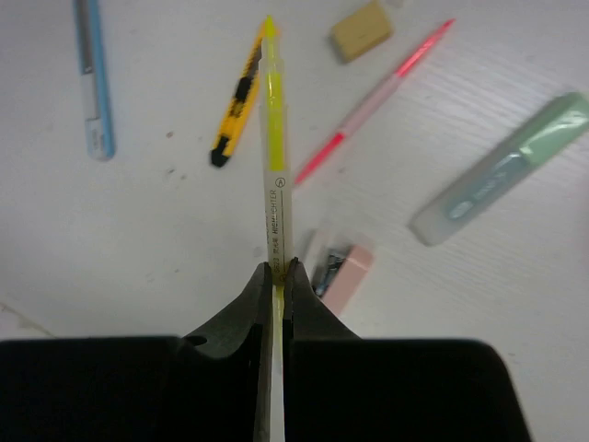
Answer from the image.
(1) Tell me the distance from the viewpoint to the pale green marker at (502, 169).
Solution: 21.5 centimeters
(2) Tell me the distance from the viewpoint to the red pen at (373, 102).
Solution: 23.4 centimeters
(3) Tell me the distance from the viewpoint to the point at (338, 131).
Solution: 24.1 centimeters
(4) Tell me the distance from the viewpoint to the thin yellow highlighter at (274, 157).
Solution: 12.1 centimeters
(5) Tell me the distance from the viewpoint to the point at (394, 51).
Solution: 22.8 centimeters
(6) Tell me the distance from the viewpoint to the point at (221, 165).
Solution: 25.5 centimeters
